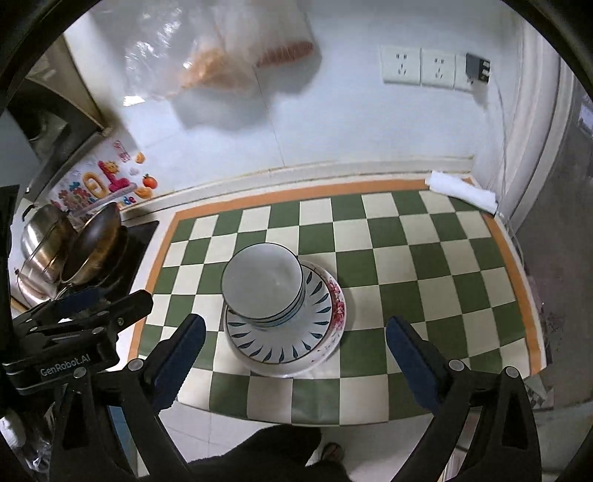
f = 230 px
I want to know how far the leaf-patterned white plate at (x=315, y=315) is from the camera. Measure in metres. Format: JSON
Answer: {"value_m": 0.352}
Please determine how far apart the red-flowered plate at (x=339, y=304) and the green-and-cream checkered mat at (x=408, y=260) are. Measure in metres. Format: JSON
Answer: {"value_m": 0.170}
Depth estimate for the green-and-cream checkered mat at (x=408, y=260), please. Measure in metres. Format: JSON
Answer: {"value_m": 0.396}
